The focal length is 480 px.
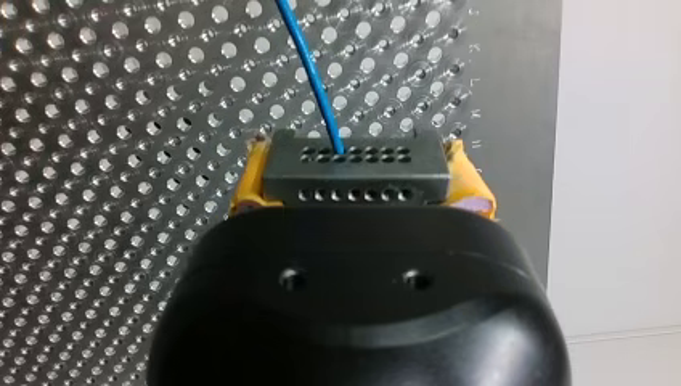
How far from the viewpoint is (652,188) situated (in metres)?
1.10

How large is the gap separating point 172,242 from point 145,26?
14.8 centimetres

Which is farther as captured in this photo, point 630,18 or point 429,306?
point 630,18

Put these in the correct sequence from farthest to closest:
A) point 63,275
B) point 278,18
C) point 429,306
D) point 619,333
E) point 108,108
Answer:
point 619,333, point 63,275, point 108,108, point 278,18, point 429,306

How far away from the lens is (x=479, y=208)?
11.4 cm

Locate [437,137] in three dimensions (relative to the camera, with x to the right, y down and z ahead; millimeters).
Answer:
(25, -16, 124)

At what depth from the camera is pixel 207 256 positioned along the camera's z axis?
0.250 feet

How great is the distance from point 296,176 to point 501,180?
0.799 ft

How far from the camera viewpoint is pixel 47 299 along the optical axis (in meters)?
0.38

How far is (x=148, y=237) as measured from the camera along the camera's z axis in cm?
34.8

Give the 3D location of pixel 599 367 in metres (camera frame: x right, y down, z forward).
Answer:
(0.649, 0.422, 1.205)

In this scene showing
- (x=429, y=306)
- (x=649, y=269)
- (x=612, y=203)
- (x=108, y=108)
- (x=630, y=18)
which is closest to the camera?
(x=429, y=306)

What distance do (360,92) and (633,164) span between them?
1.00m

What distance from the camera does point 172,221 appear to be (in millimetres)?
343

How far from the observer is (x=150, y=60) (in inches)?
11.41

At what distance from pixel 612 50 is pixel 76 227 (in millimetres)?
1001

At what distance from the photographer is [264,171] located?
0.372 ft

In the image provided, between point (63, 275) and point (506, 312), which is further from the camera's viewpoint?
point (63, 275)

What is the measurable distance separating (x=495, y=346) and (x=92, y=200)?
334 millimetres

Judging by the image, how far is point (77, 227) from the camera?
13.62 inches

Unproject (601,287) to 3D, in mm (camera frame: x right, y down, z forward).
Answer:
(662, 224, 1222)

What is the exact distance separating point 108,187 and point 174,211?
0.05 meters

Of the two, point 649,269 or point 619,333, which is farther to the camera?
point 619,333
